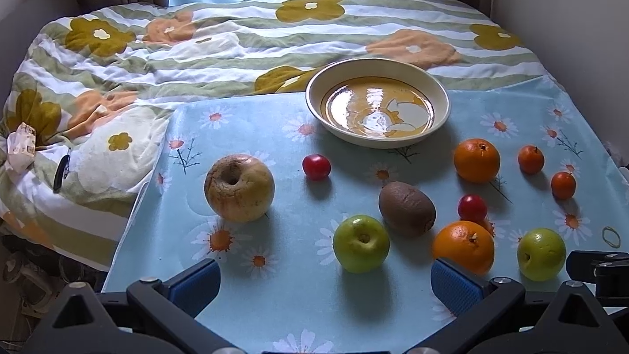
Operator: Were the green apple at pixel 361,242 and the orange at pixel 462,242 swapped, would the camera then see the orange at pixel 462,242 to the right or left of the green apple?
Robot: left
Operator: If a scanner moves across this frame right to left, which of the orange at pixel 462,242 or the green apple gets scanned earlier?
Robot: the orange
